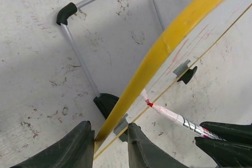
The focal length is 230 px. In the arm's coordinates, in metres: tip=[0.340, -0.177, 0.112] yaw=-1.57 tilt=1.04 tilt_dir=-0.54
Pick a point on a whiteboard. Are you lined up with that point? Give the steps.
Whiteboard: pixel (169, 40)
Where the gripper would land, going straight down: (44, 113)
Gap right in the image ≈ -0.025 m, ignoring height (the point only appears right of the landing spot because of the viewpoint)
Gap up in the image ≈ 0.042 m
Image right, in the arm's axes = (cos(yaw), sin(yaw)) = (cos(-1.57), sin(-1.57)) = (0.001, -1.000)
Image up, in the arm's axes = (-sin(yaw), cos(yaw)) = (1.000, 0.001)
Move = gap right * image right + gap up * image up = -0.025 * (0.001, -1.000) + 0.042 * (1.000, 0.001) = (0.042, 0.025) m
Target = tip + move = (0.340, -0.177) + (0.042, 0.025) = (0.382, -0.152) m
Distance to move = sqrt(0.042^2 + 0.025^2) = 0.049 m
Lined up (within 0.02 m)? 0.049 >= 0.02, so no
